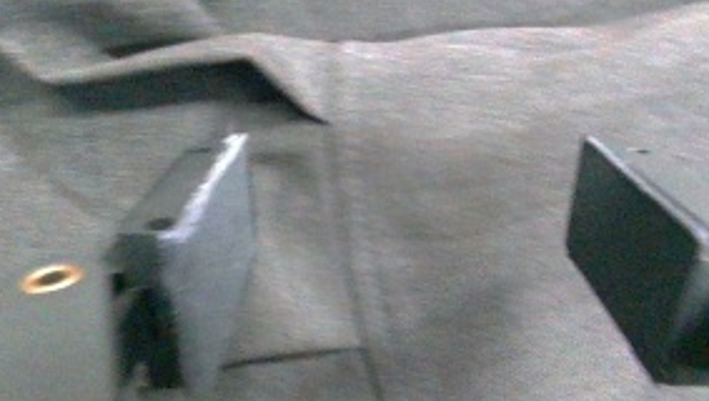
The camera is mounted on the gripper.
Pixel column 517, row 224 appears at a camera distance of 11.9 centimetres.
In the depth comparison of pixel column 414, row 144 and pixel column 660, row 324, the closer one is pixel column 660, row 324.
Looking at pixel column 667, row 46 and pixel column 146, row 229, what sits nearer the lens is pixel column 146, row 229.
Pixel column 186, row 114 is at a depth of 12.9 centimetres.
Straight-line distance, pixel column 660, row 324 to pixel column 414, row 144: 6.2 centimetres.
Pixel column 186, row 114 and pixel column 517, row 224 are 8.0 centimetres apart.
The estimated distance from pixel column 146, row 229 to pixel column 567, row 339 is 9.1 centimetres.
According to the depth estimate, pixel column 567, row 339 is 11.8 centimetres from the camera.
